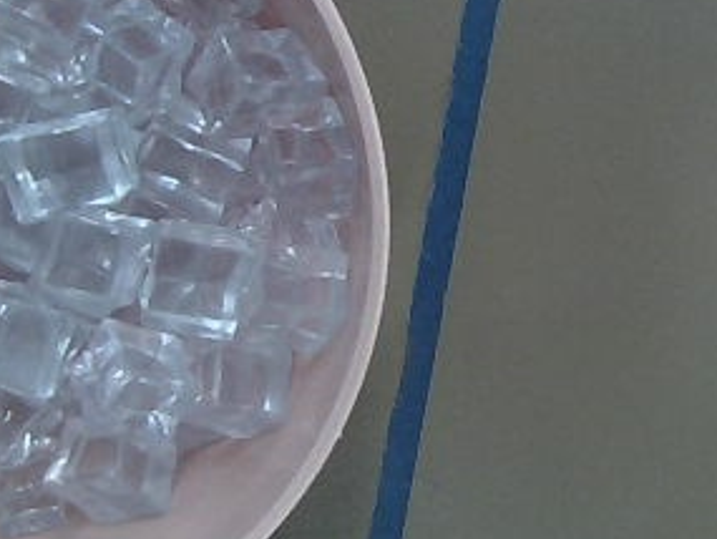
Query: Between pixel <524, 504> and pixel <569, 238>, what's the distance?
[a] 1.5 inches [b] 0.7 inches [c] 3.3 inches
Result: c
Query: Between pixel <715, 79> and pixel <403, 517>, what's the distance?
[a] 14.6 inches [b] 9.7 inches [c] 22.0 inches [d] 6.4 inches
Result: d
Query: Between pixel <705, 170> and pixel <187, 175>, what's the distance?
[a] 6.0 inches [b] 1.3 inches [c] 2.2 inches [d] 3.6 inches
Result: a
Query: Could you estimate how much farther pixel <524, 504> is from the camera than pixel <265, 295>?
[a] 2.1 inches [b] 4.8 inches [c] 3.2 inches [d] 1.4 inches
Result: a
